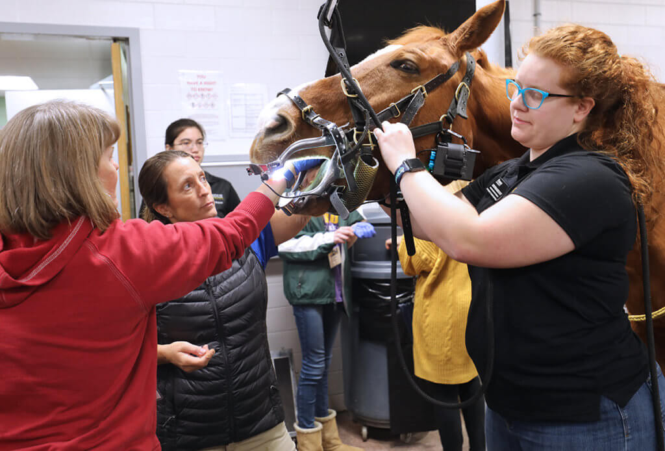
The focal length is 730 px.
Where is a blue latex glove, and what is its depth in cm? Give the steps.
Pixel: (299, 167)
Endpoints: (284, 175), (324, 158)
Apparent size = sqrt((324 - 284)^2 + (175 - 158)^2) = 43 px
True size: about 10.0 cm
Distance = focal length * true size / apparent size = 730 * 10.0 / 43 = 169.8 cm
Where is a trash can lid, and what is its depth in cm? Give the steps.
Pixel: (375, 270)
Endpoints: (351, 268), (410, 276)
Apparent size = sqrt((410 - 351)^2 + (276 - 268)^2) = 60 px
True size: about 27.9 cm
Distance = focal length * true size / apparent size = 730 * 27.9 / 60 = 339.4 cm
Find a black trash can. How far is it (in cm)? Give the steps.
Pixel: (377, 340)
Endpoints: (367, 208), (387, 427)
Apparent size = sqrt((387 - 367)^2 + (427 - 208)^2) = 220 px
True size: about 105.3 cm
Distance = focal length * true size / apparent size = 730 * 105.3 / 220 = 349.4 cm
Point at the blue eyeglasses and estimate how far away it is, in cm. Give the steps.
Pixel: (528, 94)
Endpoints: (505, 90), (575, 96)
Apparent size = sqrt((575 - 505)^2 + (96 - 90)^2) = 70 px
True size: about 14.3 cm
Distance = focal length * true size / apparent size = 730 * 14.3 / 70 = 149.1 cm
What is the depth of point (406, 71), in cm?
173.9
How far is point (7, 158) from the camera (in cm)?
143.7
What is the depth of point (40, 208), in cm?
140.8
